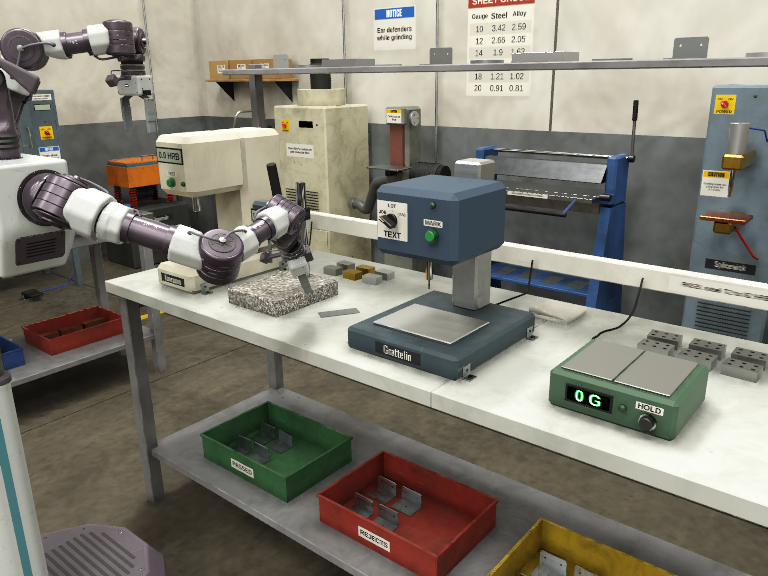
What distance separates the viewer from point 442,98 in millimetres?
4891

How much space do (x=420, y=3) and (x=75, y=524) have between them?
400.1 cm

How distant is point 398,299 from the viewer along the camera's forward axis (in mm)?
2101

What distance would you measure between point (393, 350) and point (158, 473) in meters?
1.426

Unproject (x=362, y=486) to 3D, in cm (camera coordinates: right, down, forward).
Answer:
(-7.3, 67.0, 225.5)

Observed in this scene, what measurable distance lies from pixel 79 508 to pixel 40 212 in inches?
62.78

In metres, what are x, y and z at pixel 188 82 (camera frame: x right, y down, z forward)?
(-1.903, -2.001, 6.501)

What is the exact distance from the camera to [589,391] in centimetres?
134.7

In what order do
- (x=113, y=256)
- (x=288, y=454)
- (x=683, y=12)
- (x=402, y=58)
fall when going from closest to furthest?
(x=288, y=454)
(x=683, y=12)
(x=402, y=58)
(x=113, y=256)

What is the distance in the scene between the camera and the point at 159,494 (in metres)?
2.605

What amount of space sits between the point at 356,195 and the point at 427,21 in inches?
55.21

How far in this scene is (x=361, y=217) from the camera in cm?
544.9

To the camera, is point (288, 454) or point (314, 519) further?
point (288, 454)

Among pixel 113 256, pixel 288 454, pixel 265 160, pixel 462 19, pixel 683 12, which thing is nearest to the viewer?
pixel 265 160

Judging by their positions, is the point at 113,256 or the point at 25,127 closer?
the point at 25,127

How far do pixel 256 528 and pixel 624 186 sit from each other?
108.50 inches

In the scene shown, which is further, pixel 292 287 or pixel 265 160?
pixel 265 160

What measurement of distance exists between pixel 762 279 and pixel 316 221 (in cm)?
232.1

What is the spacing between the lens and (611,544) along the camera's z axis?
1.993 metres

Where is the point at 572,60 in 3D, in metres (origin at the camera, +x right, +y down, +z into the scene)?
(0.499, -0.602, 1.768)

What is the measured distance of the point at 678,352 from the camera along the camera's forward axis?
167.8 cm

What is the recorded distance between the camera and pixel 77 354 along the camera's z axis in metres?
3.419

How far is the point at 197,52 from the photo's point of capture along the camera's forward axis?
6.517 metres
